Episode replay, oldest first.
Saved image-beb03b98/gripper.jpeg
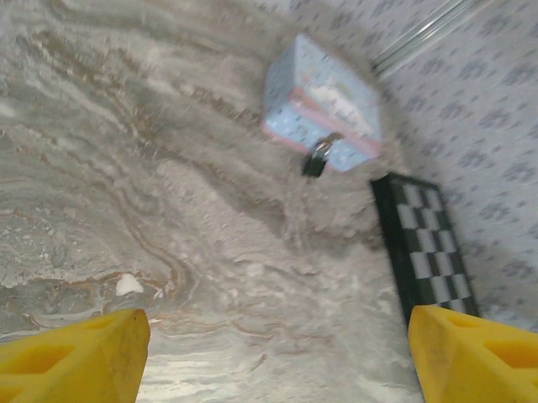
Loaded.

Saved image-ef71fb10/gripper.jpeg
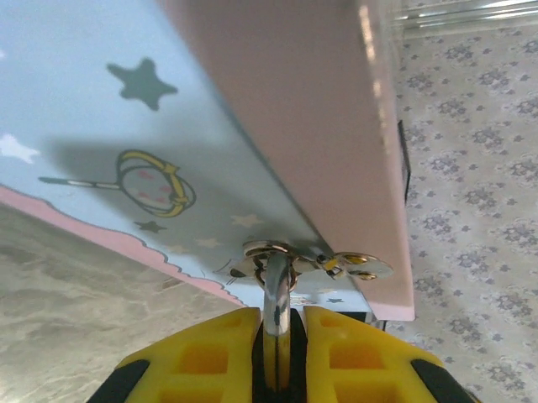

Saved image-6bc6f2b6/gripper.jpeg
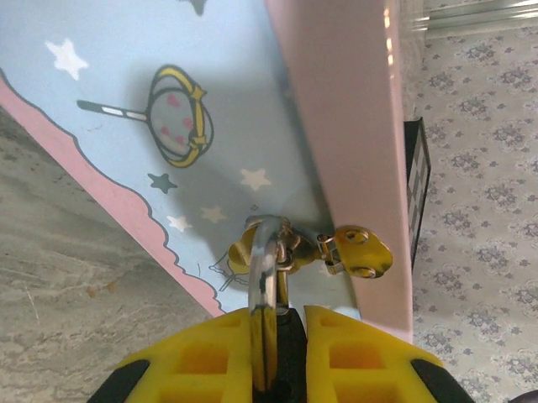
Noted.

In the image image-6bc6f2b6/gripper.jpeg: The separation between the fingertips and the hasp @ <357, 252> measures 3.2 centimeters.
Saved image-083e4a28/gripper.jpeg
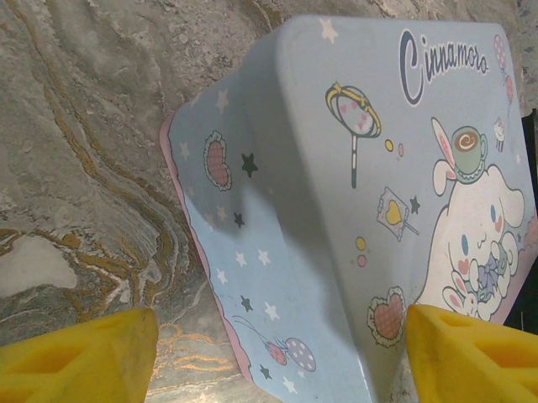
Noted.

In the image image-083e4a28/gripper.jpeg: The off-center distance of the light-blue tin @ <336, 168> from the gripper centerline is 1.4 centimeters to the right.
